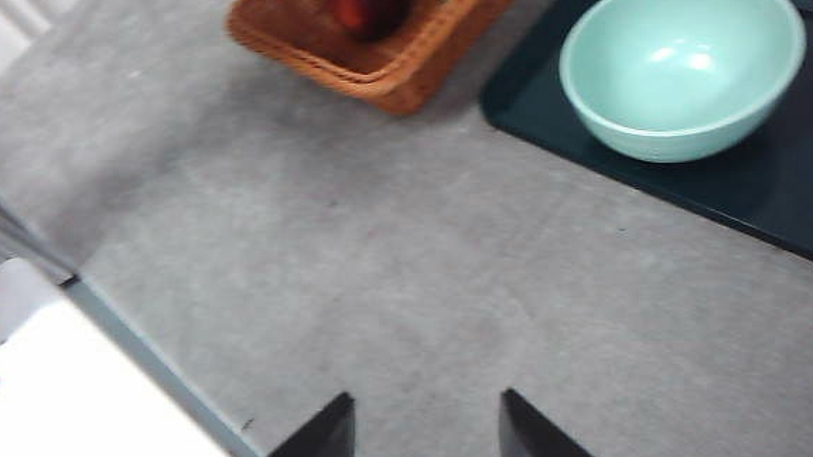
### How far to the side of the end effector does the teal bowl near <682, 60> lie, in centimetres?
Right by 16.1 cm

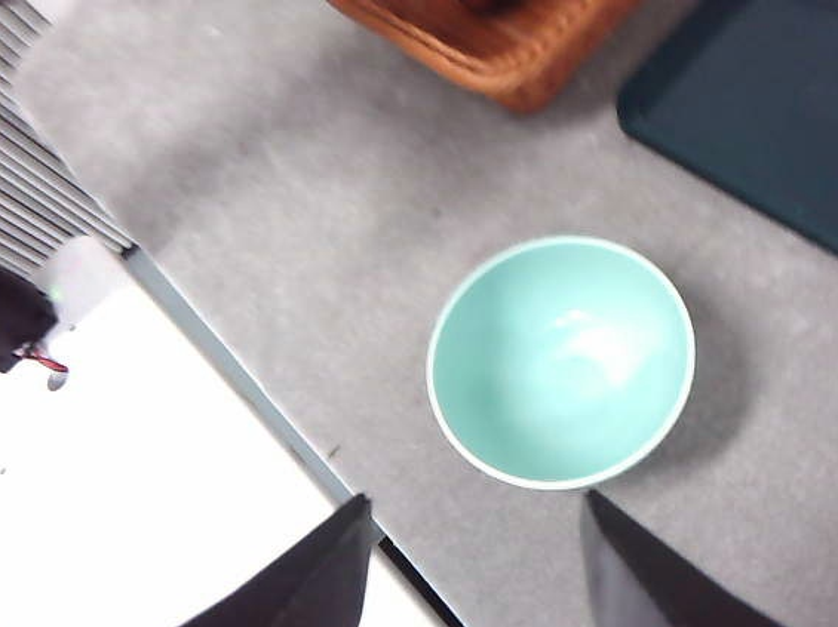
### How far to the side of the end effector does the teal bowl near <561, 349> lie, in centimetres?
Right by 4.7 cm

